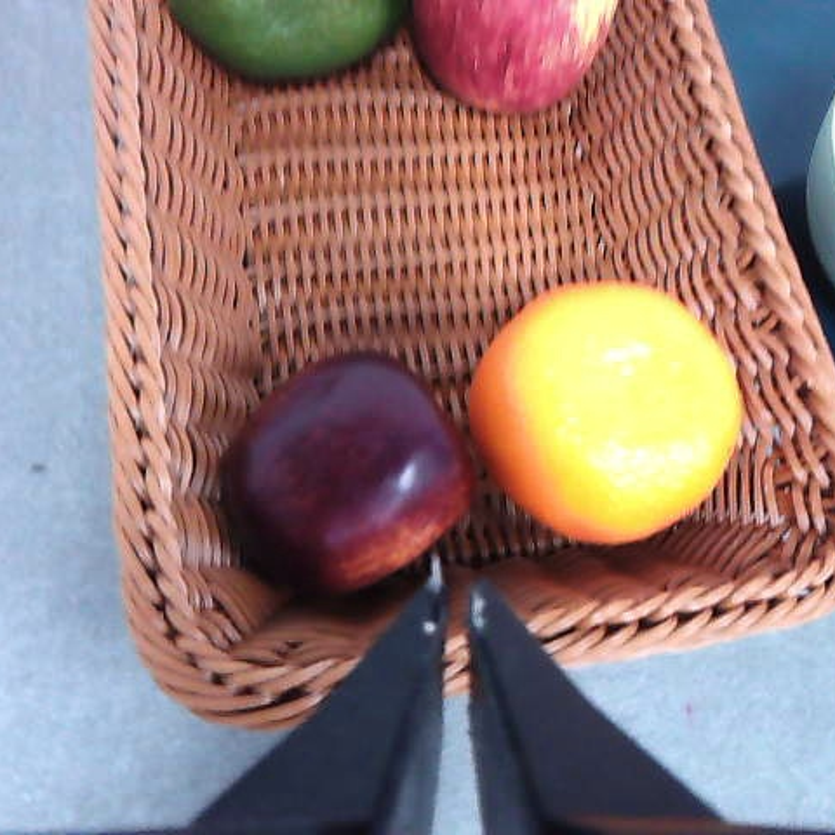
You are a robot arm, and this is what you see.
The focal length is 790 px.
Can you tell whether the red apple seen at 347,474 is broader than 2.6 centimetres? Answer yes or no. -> Yes
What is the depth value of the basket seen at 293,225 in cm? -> 27.9
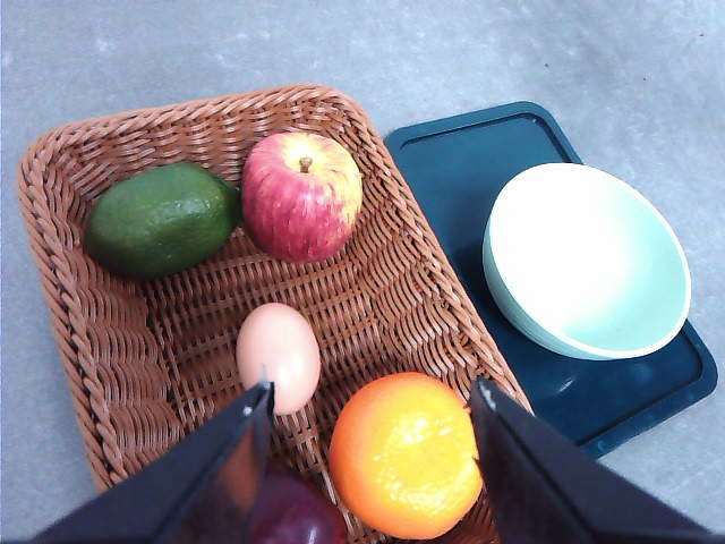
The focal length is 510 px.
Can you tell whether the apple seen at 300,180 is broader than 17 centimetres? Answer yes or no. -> No
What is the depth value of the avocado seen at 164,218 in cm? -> 27.2
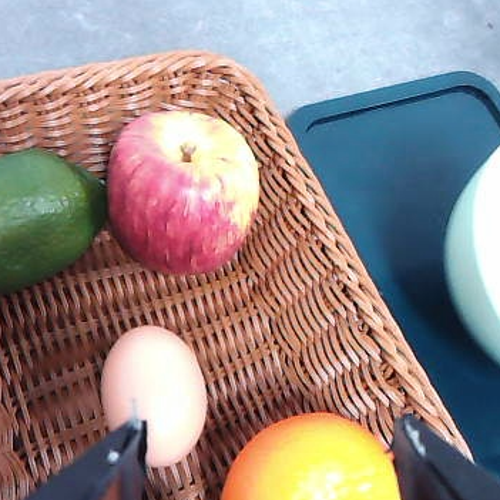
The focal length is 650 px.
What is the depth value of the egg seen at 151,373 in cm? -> 26.7
